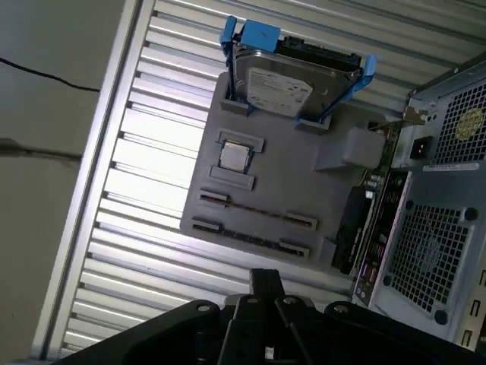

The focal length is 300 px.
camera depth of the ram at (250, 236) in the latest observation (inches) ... 14.5
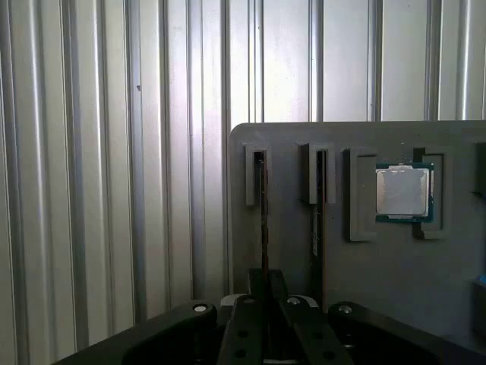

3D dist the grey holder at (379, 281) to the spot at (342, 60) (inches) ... 5.7
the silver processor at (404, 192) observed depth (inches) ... 7.2
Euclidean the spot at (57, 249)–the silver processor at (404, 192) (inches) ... 8.9
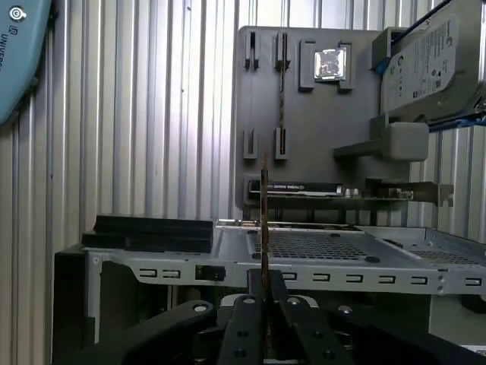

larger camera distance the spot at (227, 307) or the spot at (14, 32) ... spot at (14, 32)
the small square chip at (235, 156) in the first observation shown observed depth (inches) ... 14.3
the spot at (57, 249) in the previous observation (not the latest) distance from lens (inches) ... 7.7
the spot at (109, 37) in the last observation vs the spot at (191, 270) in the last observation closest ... spot at (191, 270) in the last observation
